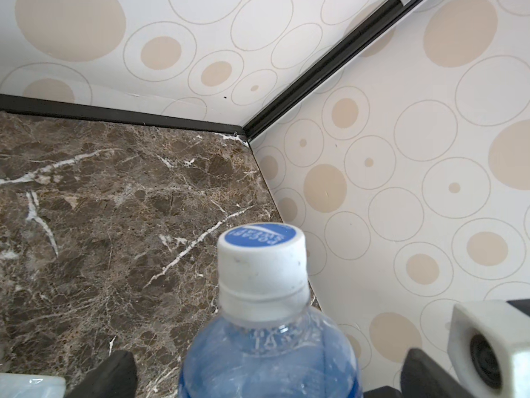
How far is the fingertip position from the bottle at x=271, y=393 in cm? About 1.5 cm from the bottle at x=271, y=393.
